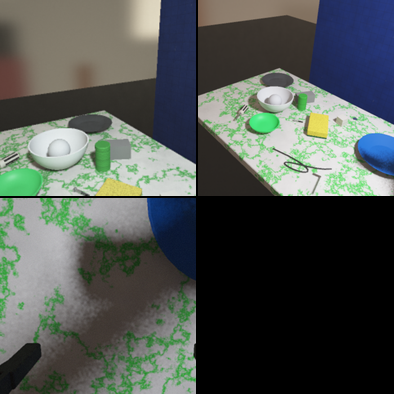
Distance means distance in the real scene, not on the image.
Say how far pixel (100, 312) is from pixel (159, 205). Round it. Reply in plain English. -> My estimate is 14cm.
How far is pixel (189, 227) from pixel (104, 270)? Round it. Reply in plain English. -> It's about 11cm.
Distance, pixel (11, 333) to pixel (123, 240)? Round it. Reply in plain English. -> Around 18cm.
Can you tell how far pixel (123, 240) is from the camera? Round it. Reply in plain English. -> It's 25cm away.
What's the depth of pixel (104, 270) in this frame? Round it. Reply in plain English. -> 26cm or so.
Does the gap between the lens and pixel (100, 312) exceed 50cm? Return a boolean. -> false
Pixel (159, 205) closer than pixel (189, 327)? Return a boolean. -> true
